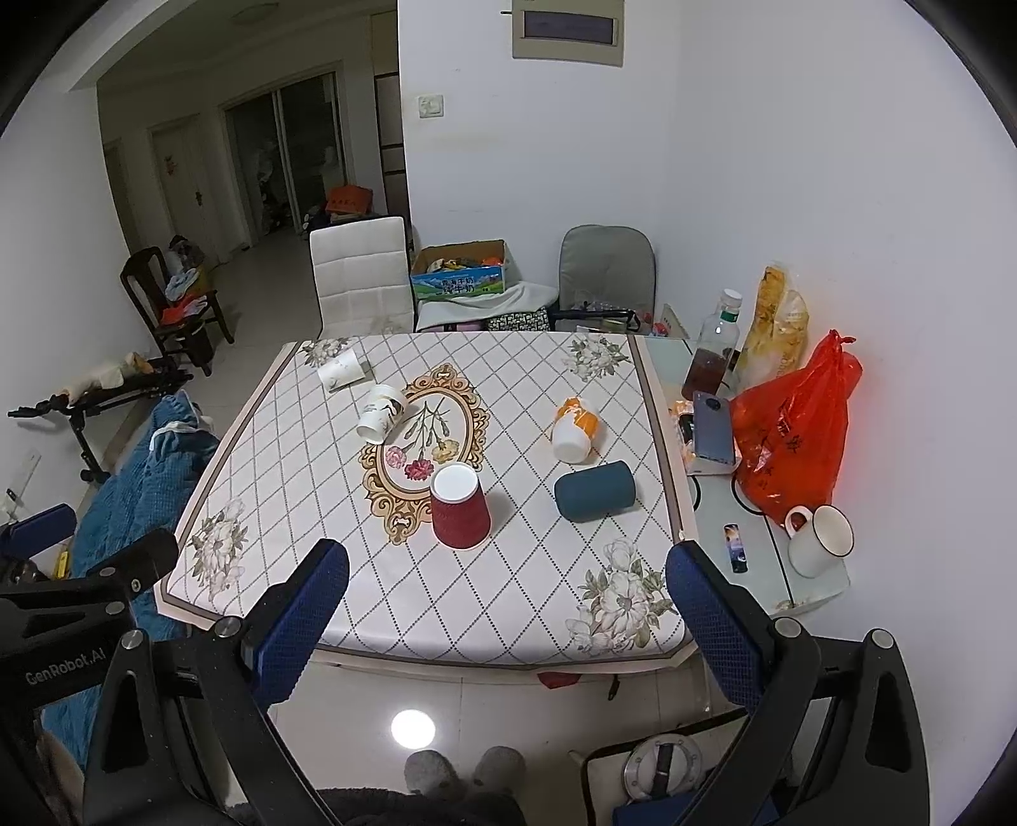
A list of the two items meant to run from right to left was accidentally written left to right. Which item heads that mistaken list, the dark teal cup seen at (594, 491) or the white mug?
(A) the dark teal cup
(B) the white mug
(A) the dark teal cup

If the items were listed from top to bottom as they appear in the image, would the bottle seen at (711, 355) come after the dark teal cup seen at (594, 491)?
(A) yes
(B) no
(B) no

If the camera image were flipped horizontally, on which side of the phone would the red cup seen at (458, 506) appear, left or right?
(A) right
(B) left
(A) right

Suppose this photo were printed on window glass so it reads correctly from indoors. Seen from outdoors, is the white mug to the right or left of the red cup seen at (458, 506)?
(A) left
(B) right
(A) left

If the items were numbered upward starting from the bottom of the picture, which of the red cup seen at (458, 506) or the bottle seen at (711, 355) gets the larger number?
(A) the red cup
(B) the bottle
(B) the bottle

